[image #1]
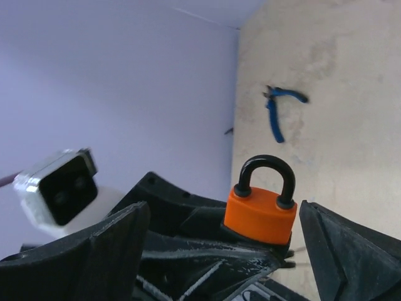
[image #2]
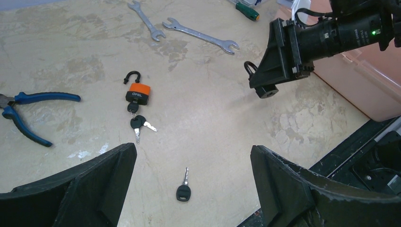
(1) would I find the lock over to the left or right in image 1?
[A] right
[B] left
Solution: [A] right
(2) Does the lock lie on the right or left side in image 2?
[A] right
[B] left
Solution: [B] left
